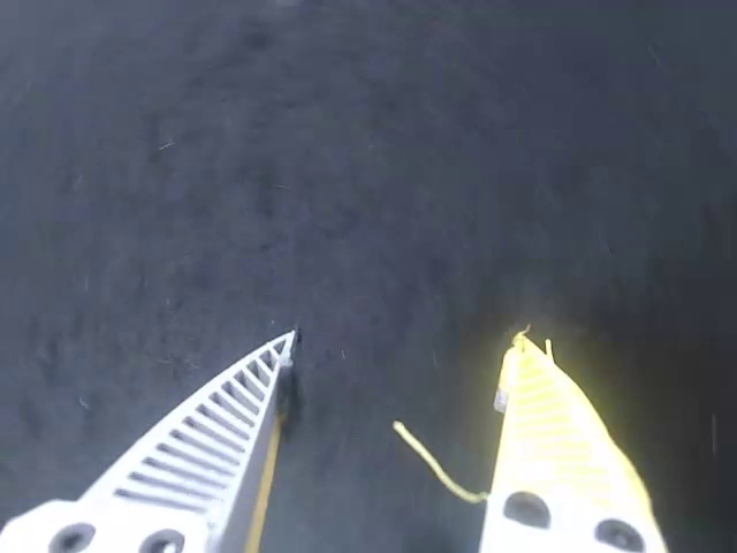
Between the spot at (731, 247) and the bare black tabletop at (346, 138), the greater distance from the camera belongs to the bare black tabletop at (346, 138).
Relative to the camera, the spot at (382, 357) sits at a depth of 20.2 cm.
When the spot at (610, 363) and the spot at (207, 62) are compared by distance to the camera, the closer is the spot at (610, 363).
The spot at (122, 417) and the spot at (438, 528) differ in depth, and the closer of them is the spot at (438, 528).
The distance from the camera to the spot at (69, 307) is 24.0 cm.
